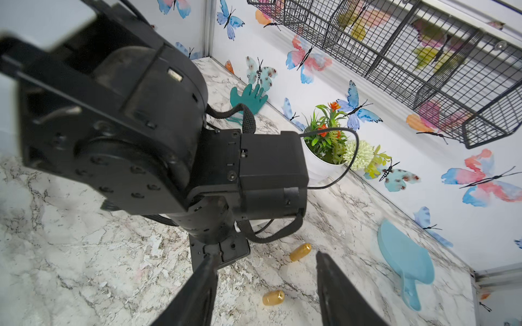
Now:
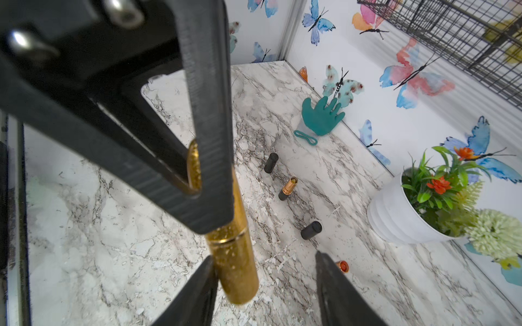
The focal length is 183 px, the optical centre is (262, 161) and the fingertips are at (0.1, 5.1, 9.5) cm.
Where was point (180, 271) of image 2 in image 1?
[136, 246]
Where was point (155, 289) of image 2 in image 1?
[115, 264]
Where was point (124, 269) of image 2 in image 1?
[79, 258]
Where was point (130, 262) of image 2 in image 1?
[84, 251]
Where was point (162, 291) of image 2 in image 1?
[122, 265]
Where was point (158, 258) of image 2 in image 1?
[112, 242]
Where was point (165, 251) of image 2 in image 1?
[118, 234]
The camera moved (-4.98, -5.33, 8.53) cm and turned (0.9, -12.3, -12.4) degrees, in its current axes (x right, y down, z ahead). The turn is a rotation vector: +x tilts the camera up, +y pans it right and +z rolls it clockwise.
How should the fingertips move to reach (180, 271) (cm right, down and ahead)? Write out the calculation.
Same point in image 1: (136, 246)
Lens distortion: small
With the camera's turn undone = (136, 246) rotated by (-0.9, 12.3, 12.4) degrees = (173, 217)
Disparity in y = 217 − 271 = -54 px
Pixels from centre = 217 − 161 = 56 px
Depth = (focal length × move down − pixels from centre × move ahead) ÷ disparity = (183 × (-5.33) − 56 × 8.53) ÷ (-54) = (-975.39 − 477.68) ÷ (-54) = -1453.07 ÷ (-54) = 26.9 cm
Right of the camera ≈ -12.1 cm
Down from the camera ≈ 15.1 cm
From the fingertips = (right, down, depth) − fingertips = (-12.1, 15.1, 26.9) − (0.1, 5.1, 9.5) = (-12.2, 10.0, 17.4) cm
If I closed now, would that point be between the fingertips? no
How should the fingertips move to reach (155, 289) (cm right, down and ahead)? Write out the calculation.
Same point in image 1: (115, 264)
Lens distortion: small
With the camera's turn undone = (115, 264) rotated by (-0.9, 12.3, 12.4) degrees = (154, 227)
Disparity in y = 227 − 289 = -62 px
Pixels from centre = 227 − 161 = 66 px
Depth = (focal length × move down − pixels from centre × move ahead) ÷ disparity = (183 × (-5.33) − 66 × 8.53) ÷ (-62) = (-975.39 − 562.98) ÷ (-62) = -1538.37 ÷ (-62) = 24.8 cm
Right of the camera ≈ -14.5 cm
Down from the camera ≈ 16.2 cm
From the fingertips = (right, down, depth) − fingertips = (-14.5, 16.2, 24.8) − (0.1, 5.1, 9.5) = (-14.6, 11.1, 15.3) cm
If I closed now, would that point be between the fingertips? no
